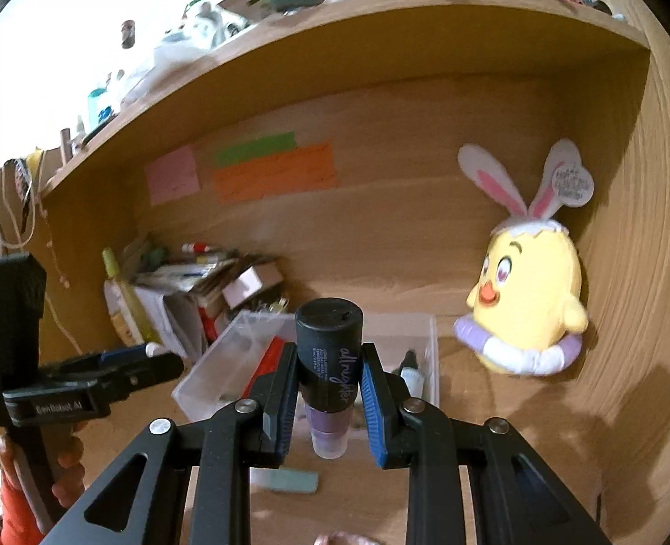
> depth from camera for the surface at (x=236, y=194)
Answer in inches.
16.9 in
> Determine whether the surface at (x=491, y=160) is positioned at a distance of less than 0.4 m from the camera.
yep
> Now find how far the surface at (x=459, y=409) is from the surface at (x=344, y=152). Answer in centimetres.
35.0 cm
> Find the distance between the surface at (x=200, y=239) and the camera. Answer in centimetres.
48.8 cm
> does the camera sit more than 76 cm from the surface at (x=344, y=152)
nope
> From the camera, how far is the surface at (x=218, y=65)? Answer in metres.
0.140 m
